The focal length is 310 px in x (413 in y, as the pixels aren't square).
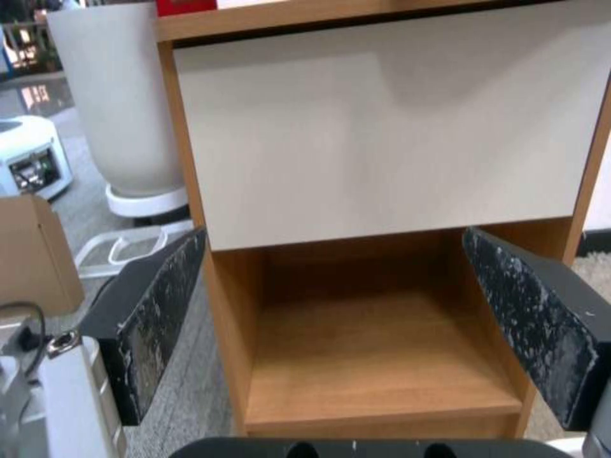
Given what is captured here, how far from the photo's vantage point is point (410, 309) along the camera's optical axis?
1.786ft

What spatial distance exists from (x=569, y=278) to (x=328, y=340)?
0.44m

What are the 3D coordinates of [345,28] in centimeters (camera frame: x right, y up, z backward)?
(3.1, 11.5, -23.7)

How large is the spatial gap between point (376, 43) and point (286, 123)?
86 millimetres

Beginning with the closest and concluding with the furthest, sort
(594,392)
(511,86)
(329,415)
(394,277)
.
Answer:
(594,392)
(511,86)
(329,415)
(394,277)

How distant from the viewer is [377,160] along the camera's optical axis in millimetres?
278

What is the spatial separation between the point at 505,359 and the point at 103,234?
106.7 centimetres

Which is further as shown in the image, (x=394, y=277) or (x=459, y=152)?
(x=394, y=277)

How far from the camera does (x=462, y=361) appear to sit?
0.46 metres

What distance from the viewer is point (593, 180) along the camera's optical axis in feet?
0.94

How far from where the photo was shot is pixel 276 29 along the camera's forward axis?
0.800 ft

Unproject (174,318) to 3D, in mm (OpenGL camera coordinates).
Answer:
(-41, -21, -97)

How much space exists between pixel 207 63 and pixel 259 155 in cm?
6.8

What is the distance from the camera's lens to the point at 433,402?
415 millimetres

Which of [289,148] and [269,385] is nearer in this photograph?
[289,148]

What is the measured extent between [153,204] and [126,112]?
214 millimetres

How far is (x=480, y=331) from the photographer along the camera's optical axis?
49.4 centimetres

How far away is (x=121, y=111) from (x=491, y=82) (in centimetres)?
88.0

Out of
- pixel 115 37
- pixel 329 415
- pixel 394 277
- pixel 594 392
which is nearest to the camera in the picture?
pixel 594 392

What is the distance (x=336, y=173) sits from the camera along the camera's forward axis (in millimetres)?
282

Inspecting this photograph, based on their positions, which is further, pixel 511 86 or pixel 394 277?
pixel 394 277

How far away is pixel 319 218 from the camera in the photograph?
0.30 meters

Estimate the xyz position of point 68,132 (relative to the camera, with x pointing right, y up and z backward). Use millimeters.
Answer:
(-1786, 540, -2321)
